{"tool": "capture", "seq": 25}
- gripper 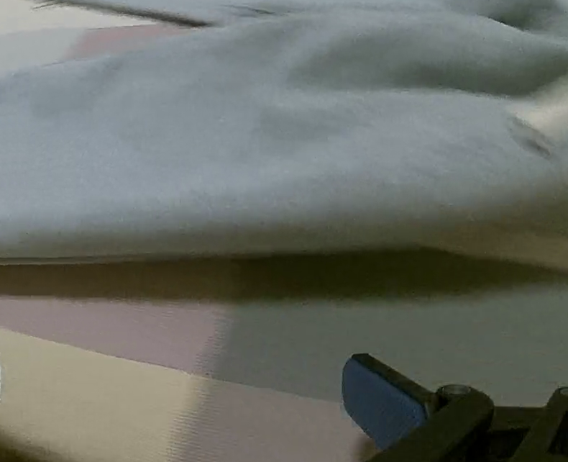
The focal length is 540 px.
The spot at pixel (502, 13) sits 0.250 meters from the camera.
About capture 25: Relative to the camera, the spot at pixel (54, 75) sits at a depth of 0.306 meters.
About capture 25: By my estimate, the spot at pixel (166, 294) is 0.225 meters from the camera.
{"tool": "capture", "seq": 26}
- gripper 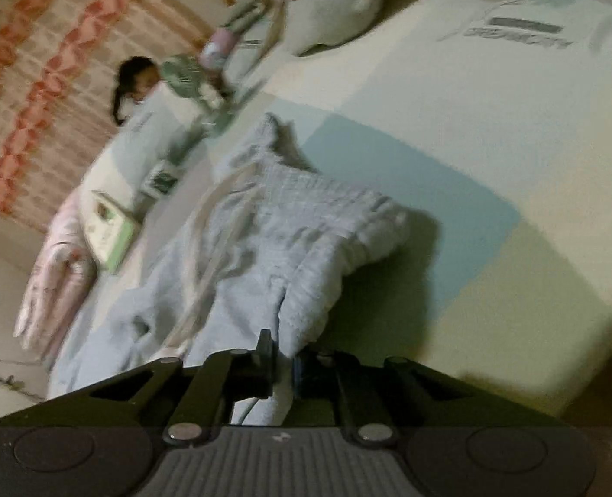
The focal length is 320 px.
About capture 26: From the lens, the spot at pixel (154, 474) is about 0.040 meters away.
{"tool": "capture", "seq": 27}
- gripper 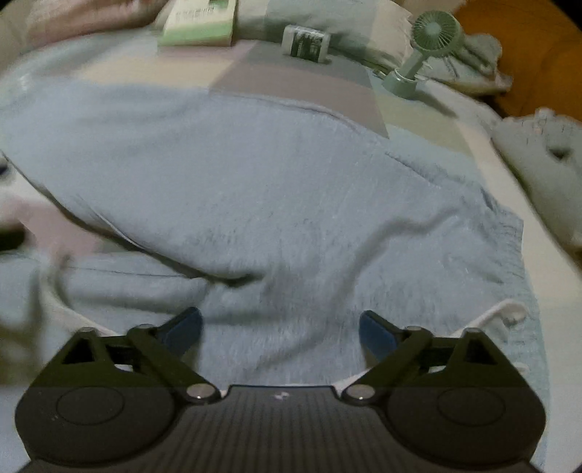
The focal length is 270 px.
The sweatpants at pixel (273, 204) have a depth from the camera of 0.218 meters.
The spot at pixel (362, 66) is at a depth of 0.494 meters.
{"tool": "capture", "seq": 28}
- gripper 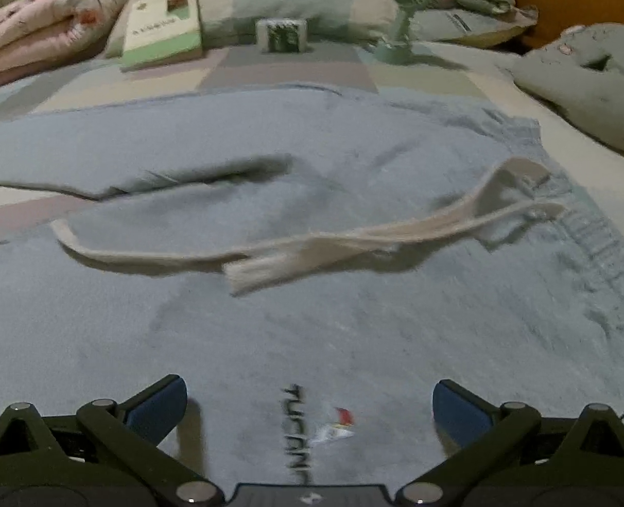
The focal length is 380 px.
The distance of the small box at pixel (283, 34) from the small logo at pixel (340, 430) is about 0.661 meters.
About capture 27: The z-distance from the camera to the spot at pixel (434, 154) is 0.353 meters.
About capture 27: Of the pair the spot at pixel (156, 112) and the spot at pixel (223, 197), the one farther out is the spot at pixel (156, 112).
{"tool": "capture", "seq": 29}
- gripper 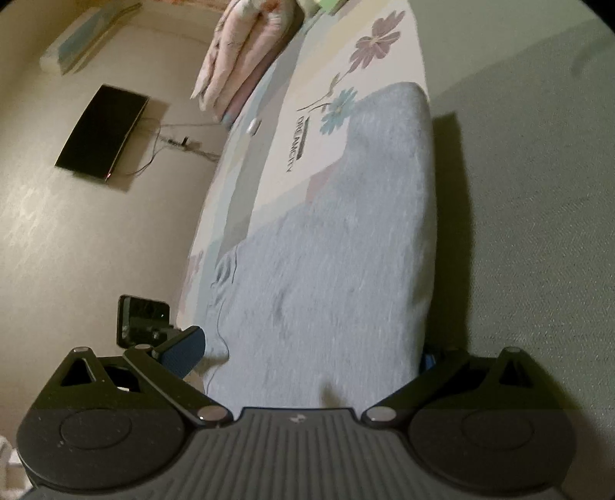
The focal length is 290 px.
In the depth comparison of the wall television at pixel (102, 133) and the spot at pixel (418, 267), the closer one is the spot at pixel (418, 267).
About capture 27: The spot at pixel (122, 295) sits 0.143 meters from the camera.
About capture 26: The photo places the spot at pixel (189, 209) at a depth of 0.524 meters.
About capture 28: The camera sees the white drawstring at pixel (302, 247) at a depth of 0.215 meters.
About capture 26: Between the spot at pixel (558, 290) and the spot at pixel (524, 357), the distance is 0.030 meters.
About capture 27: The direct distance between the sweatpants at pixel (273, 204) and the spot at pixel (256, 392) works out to 0.175 meters.
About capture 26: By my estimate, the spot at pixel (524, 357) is 0.098 meters from the camera.
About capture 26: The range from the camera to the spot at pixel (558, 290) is 0.099 meters.
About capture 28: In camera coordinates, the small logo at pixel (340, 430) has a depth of 0.146 meters.
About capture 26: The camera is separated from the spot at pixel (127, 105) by 1.231 meters.
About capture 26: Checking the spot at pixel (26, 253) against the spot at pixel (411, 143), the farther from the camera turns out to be the spot at pixel (26, 253).
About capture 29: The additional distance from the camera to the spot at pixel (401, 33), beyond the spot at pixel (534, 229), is 0.123 meters.
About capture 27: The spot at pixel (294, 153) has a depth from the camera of 0.258 meters.
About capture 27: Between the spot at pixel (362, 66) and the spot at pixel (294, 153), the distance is 0.433 meters.
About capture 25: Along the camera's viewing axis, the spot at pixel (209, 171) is 0.252 meters out.
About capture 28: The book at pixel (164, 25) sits 0.658 meters from the camera.
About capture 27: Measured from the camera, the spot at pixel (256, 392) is 0.058 meters away.
